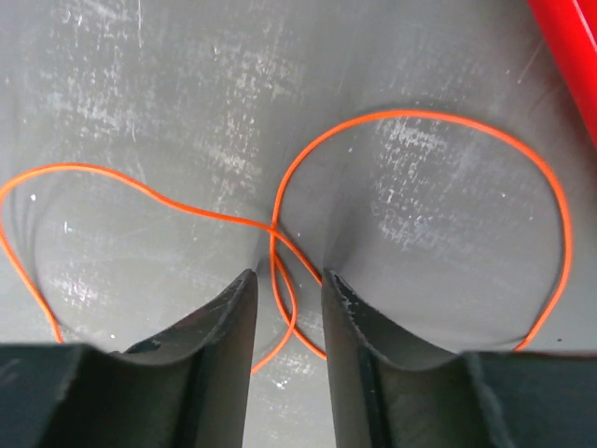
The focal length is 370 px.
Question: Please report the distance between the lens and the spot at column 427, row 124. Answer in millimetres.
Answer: It's roughly 124 millimetres from the lens.

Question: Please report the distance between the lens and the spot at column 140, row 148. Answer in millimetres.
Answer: It's roughly 135 millimetres from the lens.

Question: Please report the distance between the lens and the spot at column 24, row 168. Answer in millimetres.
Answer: It's roughly 142 millimetres from the lens.

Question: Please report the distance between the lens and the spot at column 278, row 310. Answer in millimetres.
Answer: It's roughly 162 millimetres from the lens.

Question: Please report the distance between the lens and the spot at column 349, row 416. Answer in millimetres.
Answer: It's roughly 77 millimetres from the lens.

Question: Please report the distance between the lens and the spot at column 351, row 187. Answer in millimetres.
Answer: It's roughly 135 millimetres from the lens.

